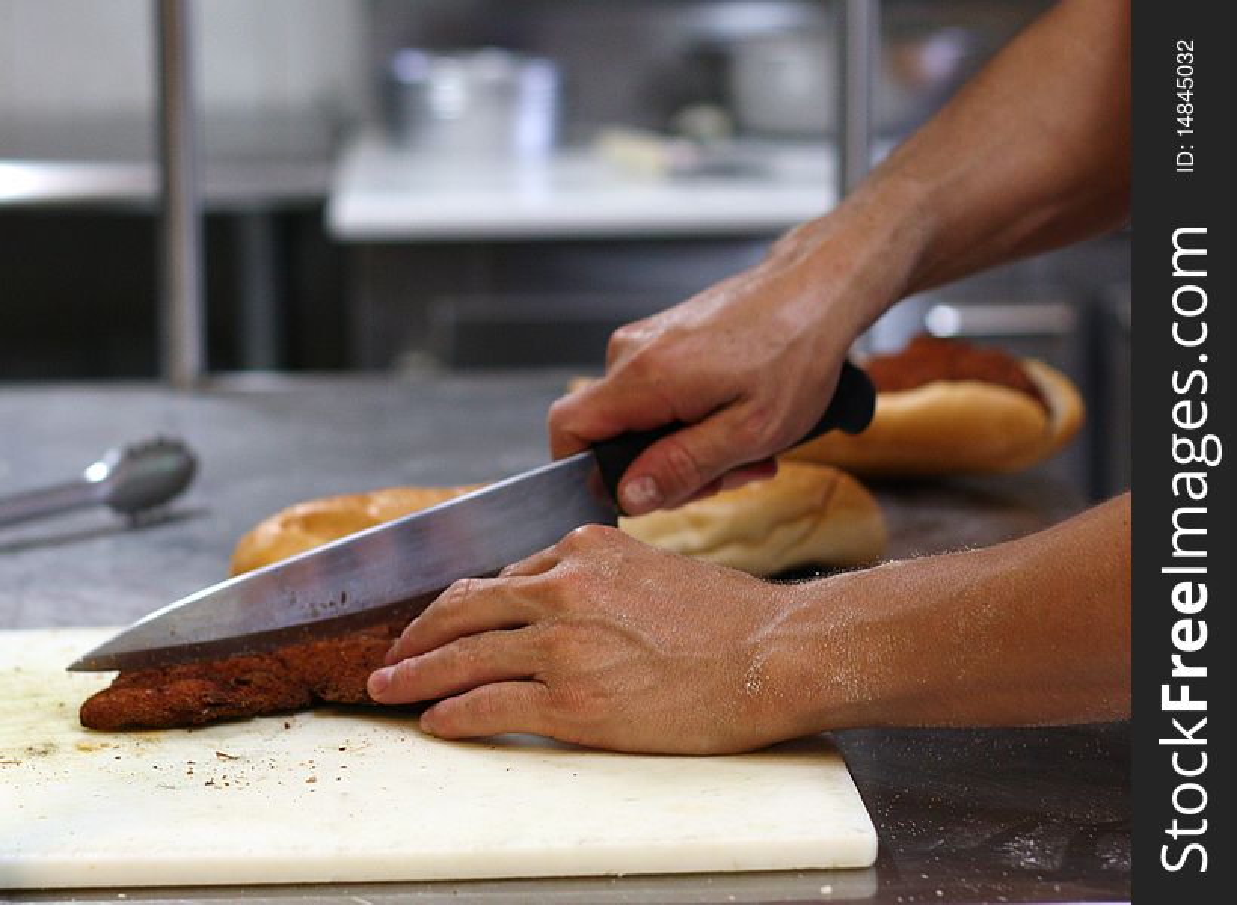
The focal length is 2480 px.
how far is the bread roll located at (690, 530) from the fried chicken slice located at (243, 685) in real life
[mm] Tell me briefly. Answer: Around 308 mm, point to point.
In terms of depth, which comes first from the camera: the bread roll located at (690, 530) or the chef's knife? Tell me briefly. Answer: The chef's knife is closer.
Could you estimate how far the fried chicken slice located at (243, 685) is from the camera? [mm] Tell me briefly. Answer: Its depth is about 1007 mm.
